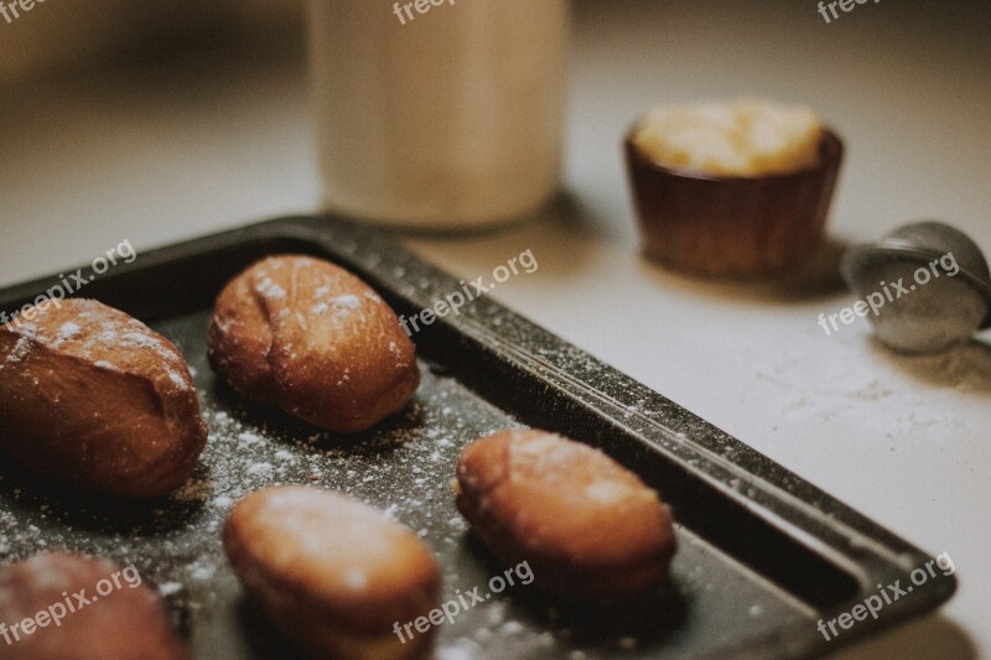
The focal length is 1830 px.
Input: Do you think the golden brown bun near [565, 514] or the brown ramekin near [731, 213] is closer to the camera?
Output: The golden brown bun.
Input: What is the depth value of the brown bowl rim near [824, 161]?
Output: Estimated at 80.0 cm.
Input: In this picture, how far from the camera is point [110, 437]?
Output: Roughly 62.6 cm from the viewpoint.
